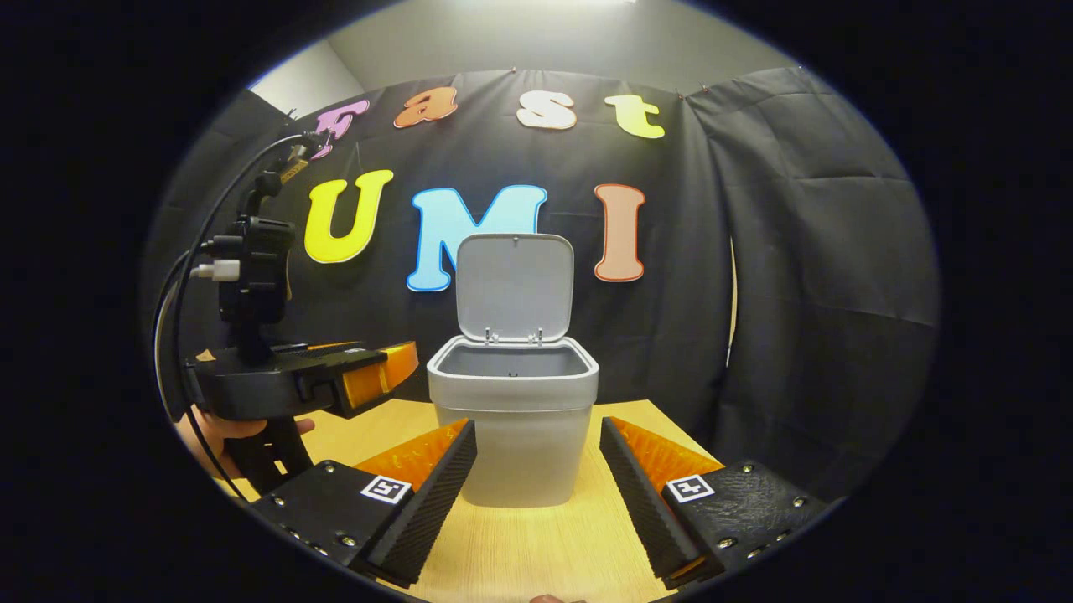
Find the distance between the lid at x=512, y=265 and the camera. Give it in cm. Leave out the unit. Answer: 42
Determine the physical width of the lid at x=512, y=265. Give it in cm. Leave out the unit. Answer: 19
